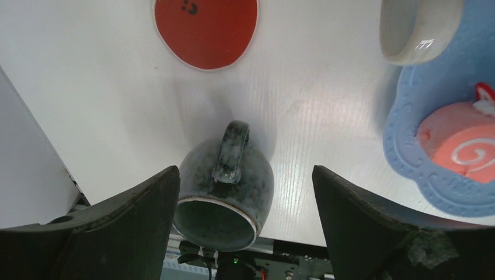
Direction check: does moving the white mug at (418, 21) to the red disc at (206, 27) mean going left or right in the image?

Left.

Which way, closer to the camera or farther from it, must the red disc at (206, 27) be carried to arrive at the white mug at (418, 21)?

Closer.

